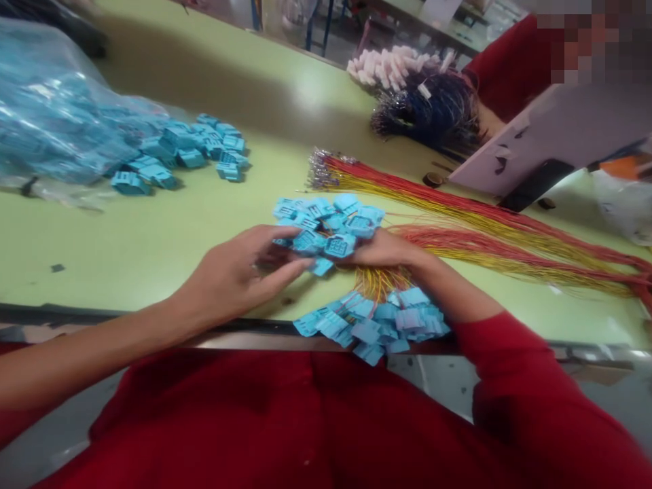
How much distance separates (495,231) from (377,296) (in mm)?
368

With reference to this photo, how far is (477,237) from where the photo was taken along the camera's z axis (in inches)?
15.57

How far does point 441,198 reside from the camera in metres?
0.426

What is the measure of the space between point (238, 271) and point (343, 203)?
0.147 meters

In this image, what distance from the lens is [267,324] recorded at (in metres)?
0.280

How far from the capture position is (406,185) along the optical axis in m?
0.423

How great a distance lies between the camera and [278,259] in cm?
27.0

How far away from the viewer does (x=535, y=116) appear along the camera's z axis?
0.955ft

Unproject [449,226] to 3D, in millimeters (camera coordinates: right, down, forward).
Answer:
(253, -51, 401)

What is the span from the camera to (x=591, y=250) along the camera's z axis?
17.76 inches

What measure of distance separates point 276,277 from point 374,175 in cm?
33.7

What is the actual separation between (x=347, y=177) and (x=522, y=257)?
441 millimetres

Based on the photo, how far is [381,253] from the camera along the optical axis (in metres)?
0.246

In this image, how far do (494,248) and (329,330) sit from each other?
403 millimetres

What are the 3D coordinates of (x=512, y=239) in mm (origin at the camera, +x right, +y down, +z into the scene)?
(427, -15, 419)

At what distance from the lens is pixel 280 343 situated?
0.907 ft

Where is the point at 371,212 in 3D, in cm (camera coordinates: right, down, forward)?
(5.2, -4.8, 24.0)

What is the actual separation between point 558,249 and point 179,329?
72.7 cm
